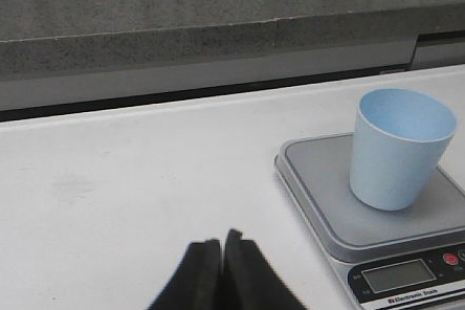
If I add a logo on one half, which half keeps it off the cup, left or right?
A: right
B: left
B
Reading the photo as a north-up map, which of the scale platform or the cup would you reach first when walking in from its northern edge?
A: the cup
B: the scale platform
A
Discarding the one that sits lower in the picture, which of the scale platform or the cup is kept?
A: the scale platform
B: the cup
B
